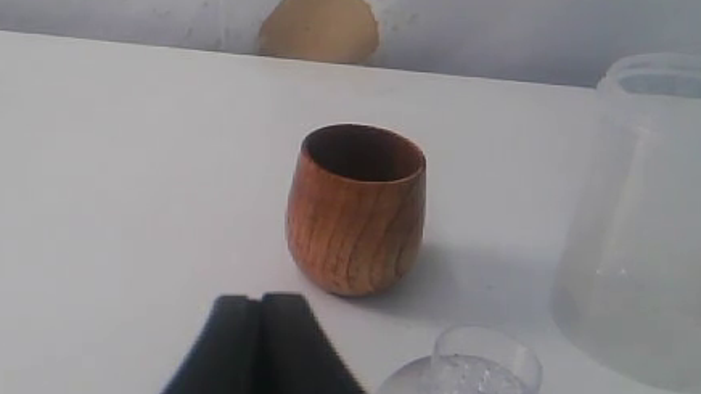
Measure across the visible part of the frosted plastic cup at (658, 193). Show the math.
Actual span: about 16.1 cm
Opposite edges: (658, 55), (658, 386)
Apparent span = 386 - 55 = 331 px
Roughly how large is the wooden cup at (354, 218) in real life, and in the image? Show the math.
Actual span: about 9.2 cm
Opposite edges: (347, 294), (364, 126)
Apparent span = sqrt((364 - 347)^2 + (294 - 126)^2) = 169 px
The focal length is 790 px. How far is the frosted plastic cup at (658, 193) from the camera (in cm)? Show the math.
Distance = focal length * actual span / apparent span = 790 * 16.1 / 331 = 38.4 cm
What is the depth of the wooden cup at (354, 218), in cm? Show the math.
Distance = focal length * actual span / apparent span = 790 * 9.2 / 169 = 43.0 cm
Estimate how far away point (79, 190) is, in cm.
51.6
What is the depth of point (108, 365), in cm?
37.7
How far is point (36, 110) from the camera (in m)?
0.618
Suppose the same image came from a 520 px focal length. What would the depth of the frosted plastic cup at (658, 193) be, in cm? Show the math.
Distance = focal length * actual span / apparent span = 520 * 16.1 / 331 = 25.3 cm
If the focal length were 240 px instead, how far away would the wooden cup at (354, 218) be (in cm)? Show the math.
Distance = focal length * actual span / apparent span = 240 * 9.2 / 169 = 13.1 cm
